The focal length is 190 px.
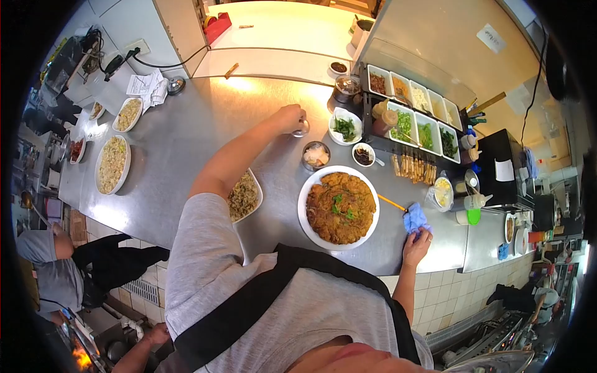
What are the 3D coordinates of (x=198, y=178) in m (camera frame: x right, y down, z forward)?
(-0.187, -0.033, 0.299)

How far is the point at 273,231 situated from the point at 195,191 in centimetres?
27.7

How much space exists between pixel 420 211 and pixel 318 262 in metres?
0.435

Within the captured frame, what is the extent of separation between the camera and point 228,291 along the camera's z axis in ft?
0.534

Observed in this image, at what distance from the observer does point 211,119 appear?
518mm

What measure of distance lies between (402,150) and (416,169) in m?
0.080

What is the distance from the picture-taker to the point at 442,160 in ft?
1.969

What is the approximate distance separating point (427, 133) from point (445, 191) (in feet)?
0.713

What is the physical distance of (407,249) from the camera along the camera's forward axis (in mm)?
507

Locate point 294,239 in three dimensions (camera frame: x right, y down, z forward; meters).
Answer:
(-0.030, 0.121, 0.532)

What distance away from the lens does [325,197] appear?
1.625 ft

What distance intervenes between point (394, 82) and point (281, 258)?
26.66 inches

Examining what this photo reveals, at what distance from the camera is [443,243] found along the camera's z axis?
1.848 ft

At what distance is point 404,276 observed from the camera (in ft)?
1.539

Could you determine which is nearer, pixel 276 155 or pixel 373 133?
pixel 373 133

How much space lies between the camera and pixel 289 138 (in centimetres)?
55.2

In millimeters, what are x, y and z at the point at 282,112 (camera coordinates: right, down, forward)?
(-55, -204, 432)

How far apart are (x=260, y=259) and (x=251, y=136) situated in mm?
253

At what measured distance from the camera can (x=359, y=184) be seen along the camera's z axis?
0.507 meters

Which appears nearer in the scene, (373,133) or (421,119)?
(373,133)
